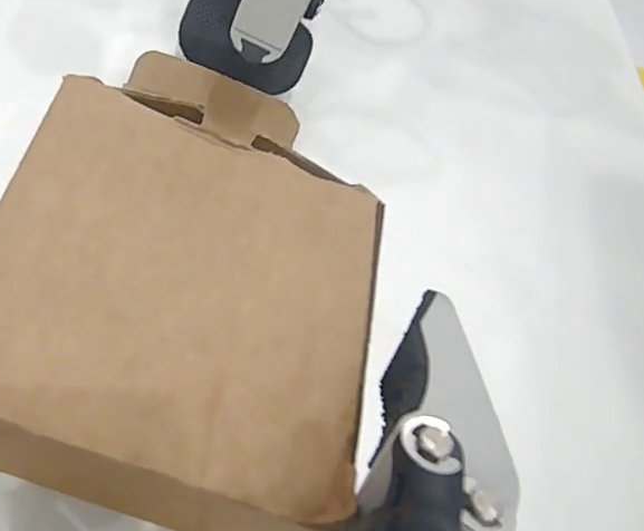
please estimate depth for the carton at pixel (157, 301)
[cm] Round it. Looks like 10 cm.
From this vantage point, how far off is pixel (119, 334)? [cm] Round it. Pixel (119, 334) sits about 9 cm away.
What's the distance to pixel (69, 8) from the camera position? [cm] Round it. It's about 23 cm away.
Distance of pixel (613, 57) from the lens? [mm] About 430 mm from the camera.
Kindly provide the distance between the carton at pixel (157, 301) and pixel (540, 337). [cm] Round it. About 21 cm, straight-line.
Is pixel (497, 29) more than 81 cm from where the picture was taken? no
